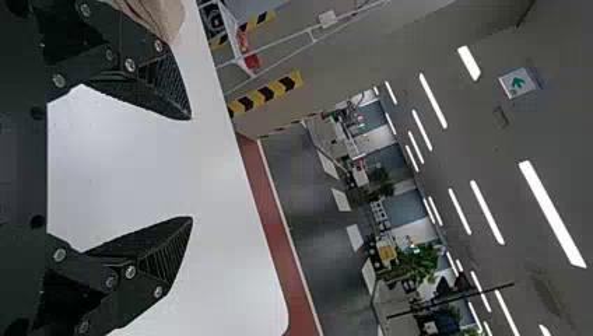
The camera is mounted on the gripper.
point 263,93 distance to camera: 2.45 m
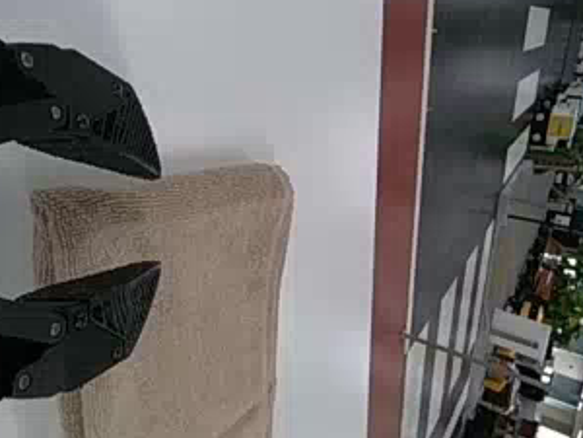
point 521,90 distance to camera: 5.90 m
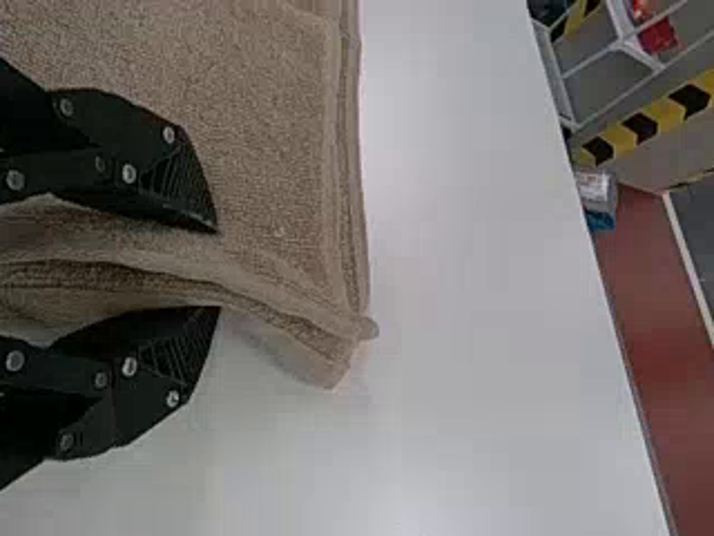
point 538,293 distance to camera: 0.33 m
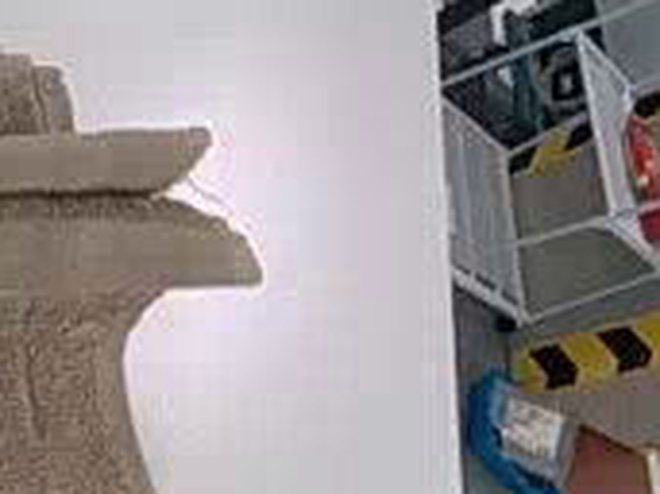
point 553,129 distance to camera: 2.46 m
